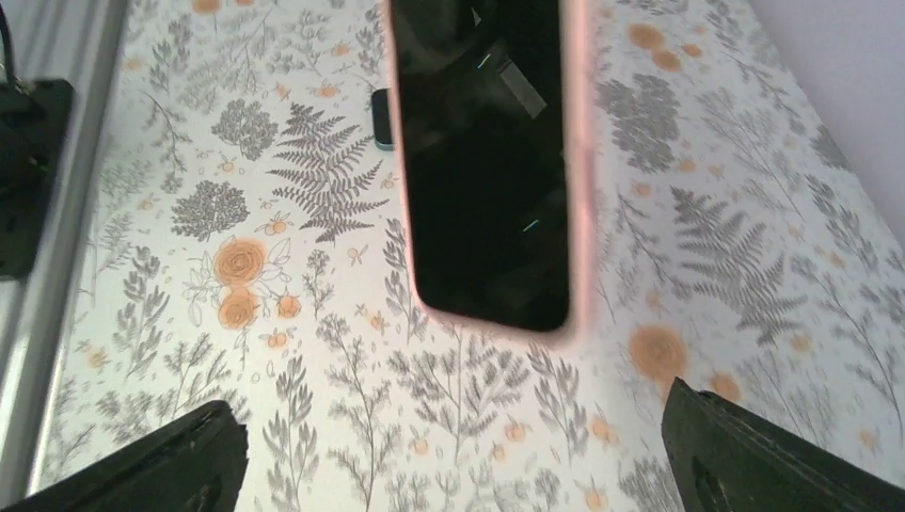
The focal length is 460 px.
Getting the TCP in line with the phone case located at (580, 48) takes 1.2 inches right and 2.8 inches up.
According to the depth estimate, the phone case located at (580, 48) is 4.7 inches from the camera.
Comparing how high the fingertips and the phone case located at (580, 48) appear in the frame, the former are lower.
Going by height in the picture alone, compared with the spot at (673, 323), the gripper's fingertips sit lower.
